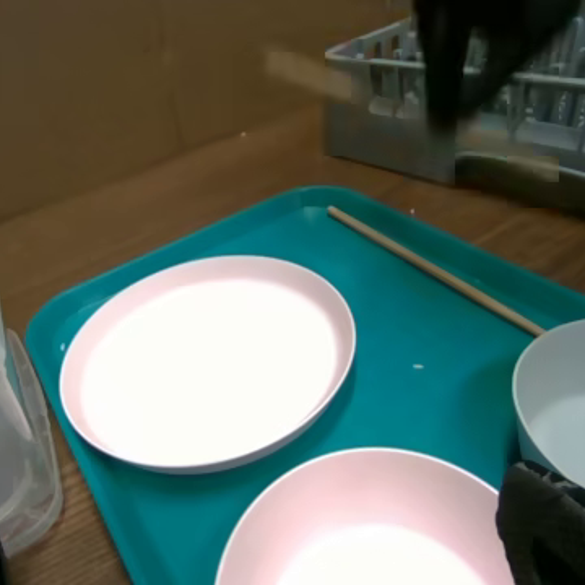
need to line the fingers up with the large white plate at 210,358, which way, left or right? Left.
